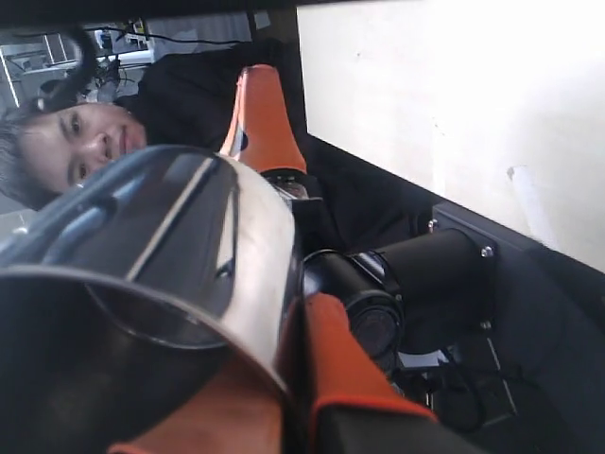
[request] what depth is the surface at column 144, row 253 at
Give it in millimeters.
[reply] approximately 79 mm
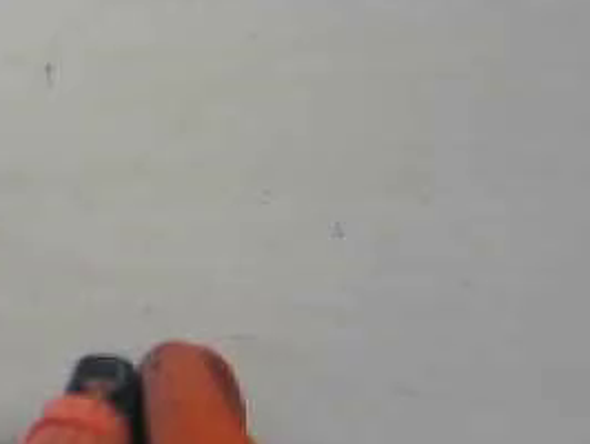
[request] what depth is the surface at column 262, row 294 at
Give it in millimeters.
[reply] approximately 398 mm
